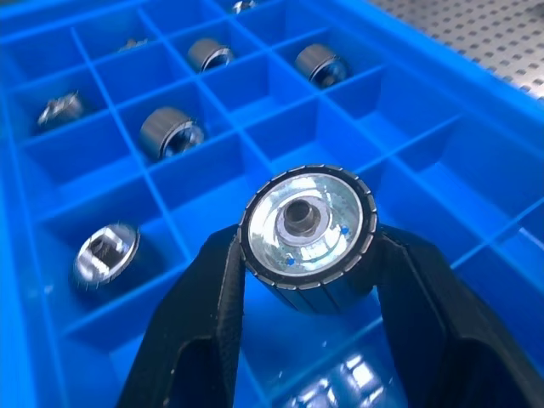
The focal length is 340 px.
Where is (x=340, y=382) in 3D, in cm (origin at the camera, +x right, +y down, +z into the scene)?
(2.6, 6.7, 12.5)

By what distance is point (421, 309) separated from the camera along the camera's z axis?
6.8 cm

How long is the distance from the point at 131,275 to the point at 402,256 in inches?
4.40

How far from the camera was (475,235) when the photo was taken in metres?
0.128

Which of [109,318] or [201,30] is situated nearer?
[109,318]

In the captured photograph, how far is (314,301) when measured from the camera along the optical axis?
94 millimetres

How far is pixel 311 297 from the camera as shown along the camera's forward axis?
0.091 m

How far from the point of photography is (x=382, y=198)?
169 millimetres

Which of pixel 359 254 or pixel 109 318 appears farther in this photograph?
pixel 109 318

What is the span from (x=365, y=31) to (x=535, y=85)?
16.0 cm

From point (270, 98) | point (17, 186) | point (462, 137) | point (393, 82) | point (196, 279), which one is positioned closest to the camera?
point (196, 279)

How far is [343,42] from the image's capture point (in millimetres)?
216

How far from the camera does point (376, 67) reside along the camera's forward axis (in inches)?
7.70

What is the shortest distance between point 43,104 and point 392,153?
0.215 m

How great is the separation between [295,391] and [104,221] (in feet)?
0.380

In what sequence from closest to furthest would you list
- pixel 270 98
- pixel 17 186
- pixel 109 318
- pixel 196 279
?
pixel 196 279, pixel 109 318, pixel 17 186, pixel 270 98

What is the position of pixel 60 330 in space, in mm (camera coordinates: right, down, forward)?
(-75, 44, 116)

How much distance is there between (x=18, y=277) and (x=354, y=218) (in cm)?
11.2

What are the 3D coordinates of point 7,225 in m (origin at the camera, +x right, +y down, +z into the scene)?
(-0.099, 0.007, 0.122)

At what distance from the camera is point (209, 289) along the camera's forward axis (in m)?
0.071

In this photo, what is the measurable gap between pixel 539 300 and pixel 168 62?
245 millimetres

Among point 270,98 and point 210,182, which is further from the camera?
point 270,98

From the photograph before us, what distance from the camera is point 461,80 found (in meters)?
0.159
